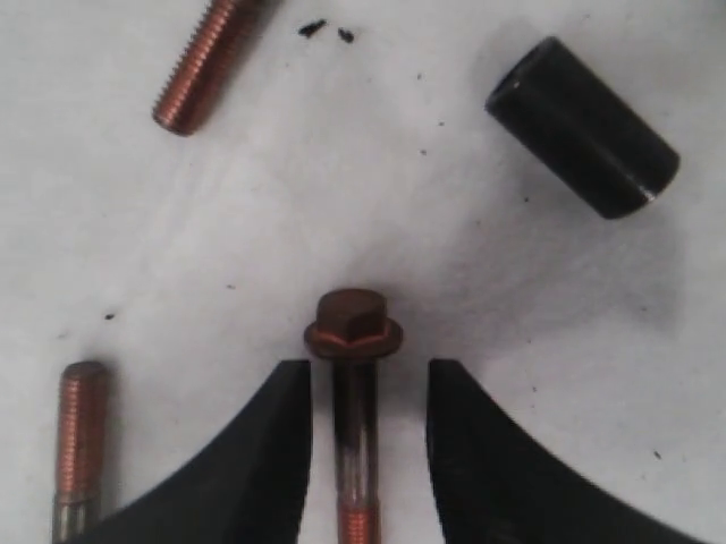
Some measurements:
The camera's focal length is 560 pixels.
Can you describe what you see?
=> I see a few copper-coloured threaded metal parts, one with a flanged hex head, and a black cylinder on a pale surface, with my dark gripper fingers at the bottom.
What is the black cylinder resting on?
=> It is resting on a pale, speckled surface.
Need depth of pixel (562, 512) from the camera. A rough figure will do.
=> 65mm.
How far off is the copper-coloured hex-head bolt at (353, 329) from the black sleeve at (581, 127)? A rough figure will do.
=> 58mm.
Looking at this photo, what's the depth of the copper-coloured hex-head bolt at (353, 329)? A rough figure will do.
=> 114mm.
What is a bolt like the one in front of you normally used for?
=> It is used to fasten parts together.
